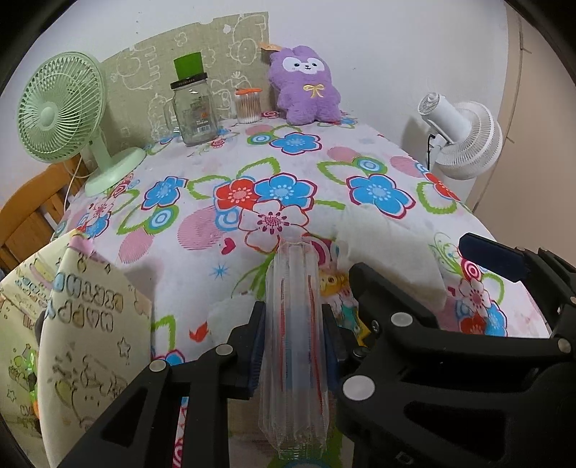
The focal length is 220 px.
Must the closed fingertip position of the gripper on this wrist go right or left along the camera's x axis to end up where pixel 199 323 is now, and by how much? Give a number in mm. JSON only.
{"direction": "left", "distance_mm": 68}

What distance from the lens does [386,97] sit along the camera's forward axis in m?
0.503

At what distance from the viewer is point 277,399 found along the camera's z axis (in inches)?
3.06

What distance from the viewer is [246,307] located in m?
0.138

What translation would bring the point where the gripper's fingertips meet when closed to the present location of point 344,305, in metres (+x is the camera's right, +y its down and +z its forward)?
(0.038, 0.003, 0.020)

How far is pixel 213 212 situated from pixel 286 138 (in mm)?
208

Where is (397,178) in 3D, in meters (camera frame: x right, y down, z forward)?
(0.141, -0.096, 0.256)

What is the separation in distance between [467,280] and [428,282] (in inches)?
3.12

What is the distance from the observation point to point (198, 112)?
0.319 meters

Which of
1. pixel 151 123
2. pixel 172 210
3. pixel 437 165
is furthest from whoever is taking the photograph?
pixel 437 165

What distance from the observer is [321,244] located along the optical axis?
19.2cm

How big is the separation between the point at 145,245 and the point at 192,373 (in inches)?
7.64

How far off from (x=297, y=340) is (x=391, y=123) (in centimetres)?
74.4

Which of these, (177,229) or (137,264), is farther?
(177,229)

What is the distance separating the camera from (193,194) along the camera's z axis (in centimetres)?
25.6

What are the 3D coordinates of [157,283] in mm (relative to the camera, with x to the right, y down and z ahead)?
(-121, 29, 176)

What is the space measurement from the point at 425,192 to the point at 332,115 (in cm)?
26.5

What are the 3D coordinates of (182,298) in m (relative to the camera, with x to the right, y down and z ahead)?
(-0.089, 0.039, 0.165)

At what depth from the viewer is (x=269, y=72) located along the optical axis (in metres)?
0.360

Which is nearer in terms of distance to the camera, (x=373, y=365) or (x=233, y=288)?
(x=373, y=365)

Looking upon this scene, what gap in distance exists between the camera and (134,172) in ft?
1.107

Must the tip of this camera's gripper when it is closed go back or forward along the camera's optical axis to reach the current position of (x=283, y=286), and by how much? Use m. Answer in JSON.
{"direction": "back", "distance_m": 0.028}

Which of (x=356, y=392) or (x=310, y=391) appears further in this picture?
(x=310, y=391)

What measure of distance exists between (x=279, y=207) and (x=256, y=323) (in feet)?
0.509

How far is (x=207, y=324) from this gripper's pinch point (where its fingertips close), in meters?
0.064

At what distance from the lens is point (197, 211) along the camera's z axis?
9.22 inches

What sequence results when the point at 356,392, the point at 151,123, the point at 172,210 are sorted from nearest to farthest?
the point at 356,392, the point at 172,210, the point at 151,123
